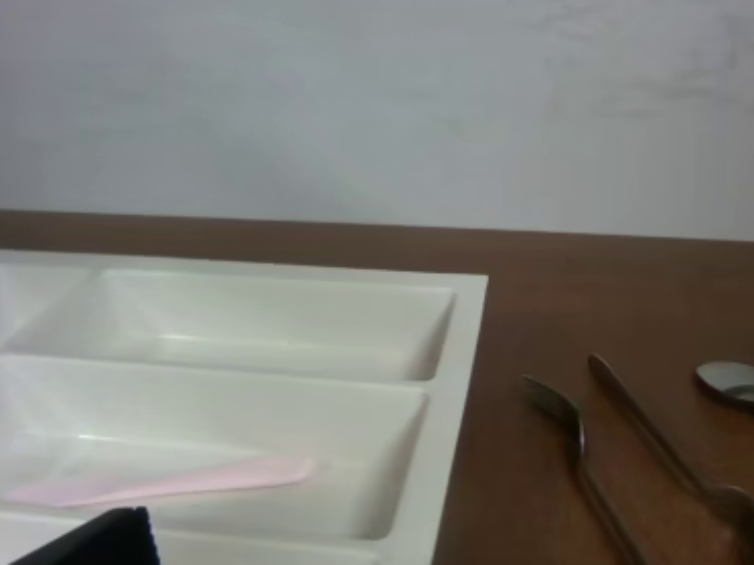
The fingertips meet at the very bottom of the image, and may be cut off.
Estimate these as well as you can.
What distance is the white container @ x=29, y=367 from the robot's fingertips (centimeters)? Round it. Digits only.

35

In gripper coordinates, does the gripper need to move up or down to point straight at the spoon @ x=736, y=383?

down

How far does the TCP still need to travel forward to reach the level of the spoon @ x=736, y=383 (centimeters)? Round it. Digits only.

28

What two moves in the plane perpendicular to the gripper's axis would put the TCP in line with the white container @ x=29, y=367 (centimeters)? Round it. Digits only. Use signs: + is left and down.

24, 11

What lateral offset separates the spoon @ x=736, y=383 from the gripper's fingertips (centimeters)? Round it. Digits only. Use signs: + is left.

-17

